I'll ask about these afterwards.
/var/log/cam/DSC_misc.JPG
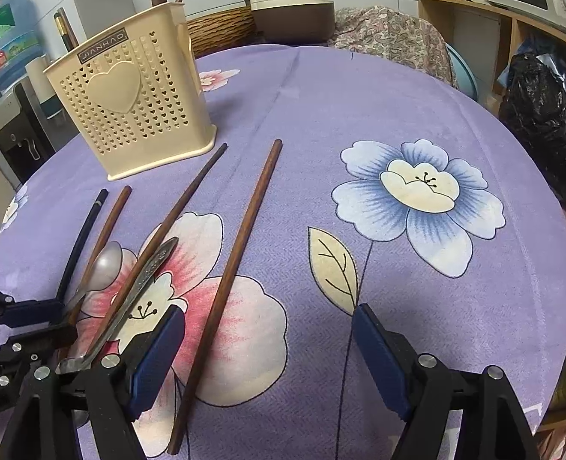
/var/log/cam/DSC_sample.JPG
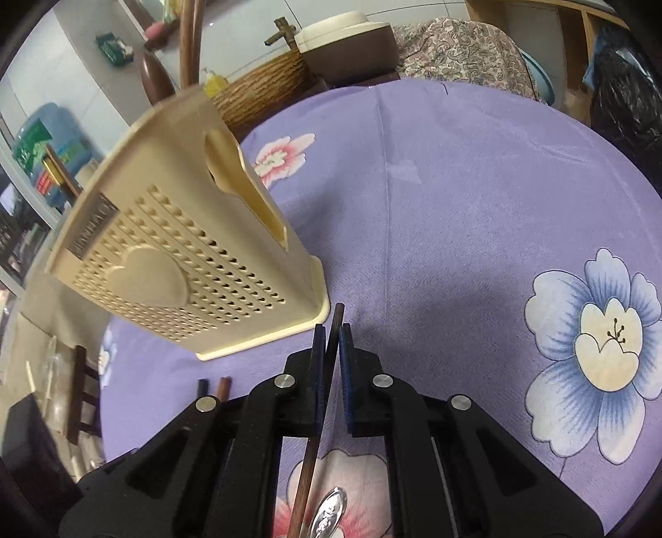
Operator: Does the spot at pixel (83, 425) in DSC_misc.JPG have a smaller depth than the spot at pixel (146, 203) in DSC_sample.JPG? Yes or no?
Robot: no
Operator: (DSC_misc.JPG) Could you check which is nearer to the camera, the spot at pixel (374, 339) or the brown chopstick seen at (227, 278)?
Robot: the spot at pixel (374, 339)
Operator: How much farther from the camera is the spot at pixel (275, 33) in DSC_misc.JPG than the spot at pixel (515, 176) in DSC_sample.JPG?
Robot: 421 millimetres
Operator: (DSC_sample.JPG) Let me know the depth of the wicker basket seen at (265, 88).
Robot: 530 millimetres
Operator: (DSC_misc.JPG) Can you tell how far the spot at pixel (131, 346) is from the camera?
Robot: 78 millimetres
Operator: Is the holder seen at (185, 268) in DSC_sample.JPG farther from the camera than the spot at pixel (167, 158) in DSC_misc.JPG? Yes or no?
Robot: no
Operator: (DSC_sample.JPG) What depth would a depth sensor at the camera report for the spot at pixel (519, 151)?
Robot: 179 millimetres
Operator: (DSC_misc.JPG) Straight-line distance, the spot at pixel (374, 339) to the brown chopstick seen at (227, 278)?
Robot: 91 millimetres
